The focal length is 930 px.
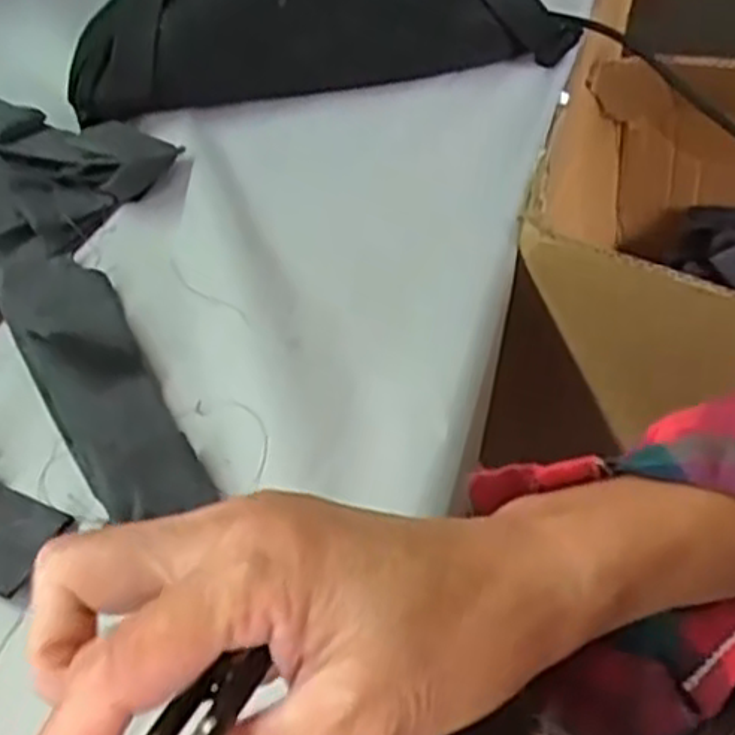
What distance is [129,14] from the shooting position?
54.8 centimetres

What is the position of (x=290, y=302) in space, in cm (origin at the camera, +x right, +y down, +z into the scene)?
(-4.0, -3.4, 48.2)

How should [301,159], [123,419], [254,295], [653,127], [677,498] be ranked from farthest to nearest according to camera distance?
[653,127], [301,159], [254,295], [123,419], [677,498]

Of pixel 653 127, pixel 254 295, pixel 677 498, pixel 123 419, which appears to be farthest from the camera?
pixel 653 127

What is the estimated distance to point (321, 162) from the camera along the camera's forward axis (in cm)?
55.0

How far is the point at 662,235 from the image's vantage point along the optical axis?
102.4 cm

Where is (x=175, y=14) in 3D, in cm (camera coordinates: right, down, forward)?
(-11.6, -21.3, 55.5)

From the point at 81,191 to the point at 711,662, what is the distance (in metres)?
0.409

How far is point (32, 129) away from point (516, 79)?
0.299m

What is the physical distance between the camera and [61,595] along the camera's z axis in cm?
22.4

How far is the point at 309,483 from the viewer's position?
1.356 ft

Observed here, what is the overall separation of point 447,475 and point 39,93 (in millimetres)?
383

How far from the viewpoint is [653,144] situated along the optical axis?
3.017ft

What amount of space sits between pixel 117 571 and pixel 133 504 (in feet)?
0.539

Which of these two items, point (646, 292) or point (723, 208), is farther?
point (723, 208)

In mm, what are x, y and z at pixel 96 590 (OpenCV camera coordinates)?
(-65, 53, 225)

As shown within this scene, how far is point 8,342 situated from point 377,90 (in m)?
0.268

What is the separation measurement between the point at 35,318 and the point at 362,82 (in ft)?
0.818

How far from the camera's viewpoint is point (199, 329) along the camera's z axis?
0.468 metres

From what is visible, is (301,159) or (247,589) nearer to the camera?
(247,589)

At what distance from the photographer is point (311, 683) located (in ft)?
0.686

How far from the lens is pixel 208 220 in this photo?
517 millimetres

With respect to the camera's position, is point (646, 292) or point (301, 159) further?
point (301, 159)
